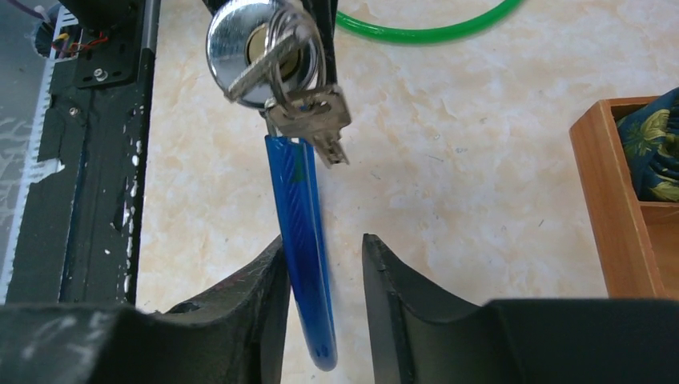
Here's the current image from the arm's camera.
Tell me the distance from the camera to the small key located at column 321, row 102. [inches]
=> Approximately 3 inches
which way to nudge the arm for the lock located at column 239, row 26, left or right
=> Left
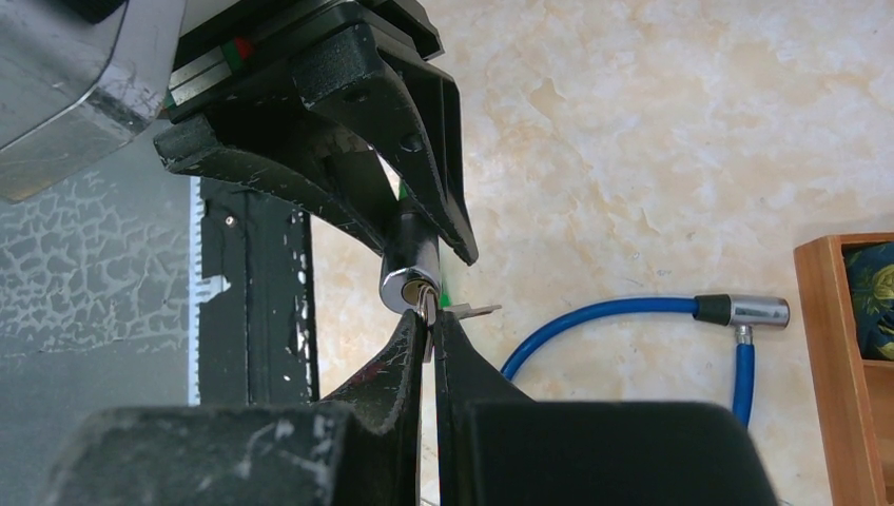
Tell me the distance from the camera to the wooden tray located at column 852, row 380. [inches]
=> Approximately 12 inches
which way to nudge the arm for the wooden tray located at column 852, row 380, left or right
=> Right
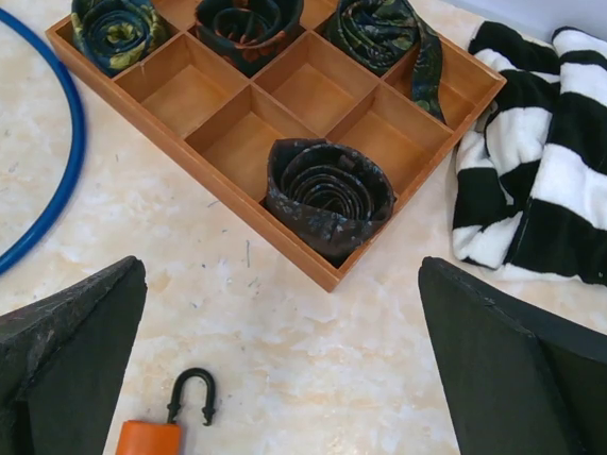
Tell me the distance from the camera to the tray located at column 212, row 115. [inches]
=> Approximately 16 inches
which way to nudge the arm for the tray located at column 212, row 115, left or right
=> Left
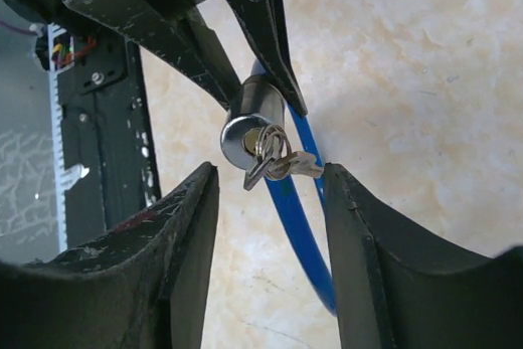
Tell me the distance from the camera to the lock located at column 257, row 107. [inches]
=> Approximately 7 inches
